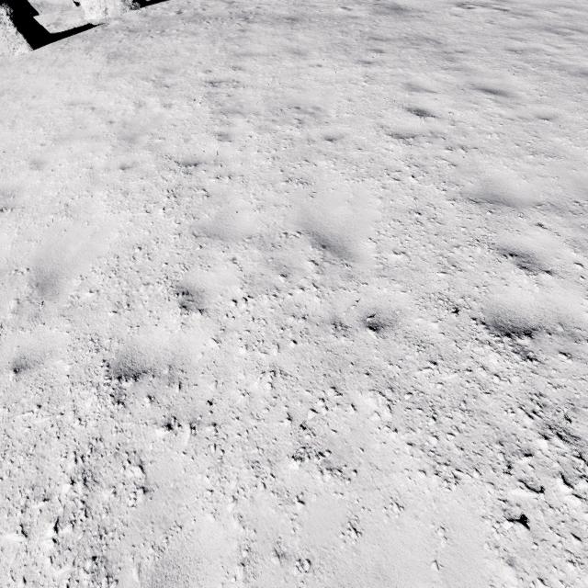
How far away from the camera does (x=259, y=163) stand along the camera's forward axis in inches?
215

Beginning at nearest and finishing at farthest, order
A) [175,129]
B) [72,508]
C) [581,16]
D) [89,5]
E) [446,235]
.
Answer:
[72,508], [446,235], [175,129], [581,16], [89,5]

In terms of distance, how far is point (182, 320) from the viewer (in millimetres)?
3576

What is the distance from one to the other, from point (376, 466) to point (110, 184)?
20.8 ft

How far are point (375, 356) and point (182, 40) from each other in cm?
1405

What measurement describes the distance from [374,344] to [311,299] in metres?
0.89

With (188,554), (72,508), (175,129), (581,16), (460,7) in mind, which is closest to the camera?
(188,554)

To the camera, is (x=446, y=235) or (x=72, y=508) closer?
(x=72, y=508)

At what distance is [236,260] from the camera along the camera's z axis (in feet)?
13.3

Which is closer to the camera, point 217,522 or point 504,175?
point 217,522

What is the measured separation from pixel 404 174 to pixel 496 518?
4.53m

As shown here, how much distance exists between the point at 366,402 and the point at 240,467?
4.17ft

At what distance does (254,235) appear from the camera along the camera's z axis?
4328 millimetres

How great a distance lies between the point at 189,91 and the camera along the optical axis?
314 inches

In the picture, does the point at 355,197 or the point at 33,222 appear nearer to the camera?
the point at 355,197

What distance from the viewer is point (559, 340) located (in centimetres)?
295

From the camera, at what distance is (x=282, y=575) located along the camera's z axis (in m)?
2.15

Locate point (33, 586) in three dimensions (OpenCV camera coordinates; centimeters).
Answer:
(-202, 227, 228)

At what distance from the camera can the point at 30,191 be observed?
5820mm

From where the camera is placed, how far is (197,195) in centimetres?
507

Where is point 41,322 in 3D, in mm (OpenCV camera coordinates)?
(-3285, 377, 3830)

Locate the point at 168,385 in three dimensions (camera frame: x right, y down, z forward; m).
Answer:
(-1.33, 0.97, 3.11)

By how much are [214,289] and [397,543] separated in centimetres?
307
